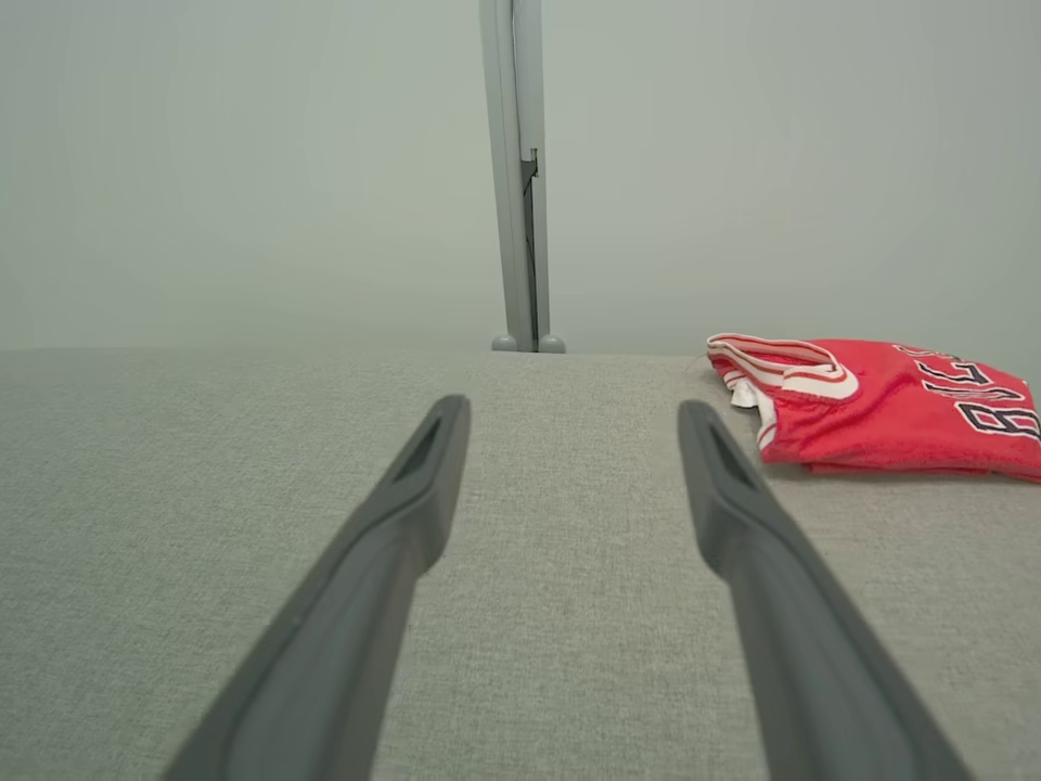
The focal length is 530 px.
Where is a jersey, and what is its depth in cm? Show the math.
Position in the image: (873, 405)
Opposite edges: (732, 399), (1039, 418)
Size in the image = √((1039 - 732)² + (418 - 399)²) = 308 px
Real size ≈ 19.9 cm
Depth = focal length · real size / size in the image = 530 · 19.9 / 308 = 34.2 cm
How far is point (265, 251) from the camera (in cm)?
74.8
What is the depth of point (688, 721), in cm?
20.8
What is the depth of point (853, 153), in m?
0.61
